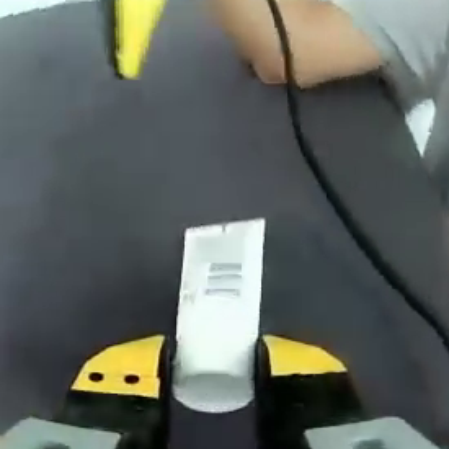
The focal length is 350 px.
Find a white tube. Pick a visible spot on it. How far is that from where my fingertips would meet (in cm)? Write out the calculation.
Where the fingertips would meet: pixel (196, 318), depth: about 12.4 cm
White tube: pixel (219, 297), depth: about 12.0 cm
Ahead = object depth - fingertip depth = 12.0 - 12.4 = -0.4 cm
Right of the fingertips: about 0.9 cm
Down from the fingertips: about -1.0 cm
Total distance = sqrt(ahead^2 + right^2 + down^2) = sqrt((-0.4)^2 + 0.9^2 + (-1.0)^2) = 1.4 cm
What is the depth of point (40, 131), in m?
0.273
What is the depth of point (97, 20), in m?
0.429
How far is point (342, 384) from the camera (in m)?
0.070
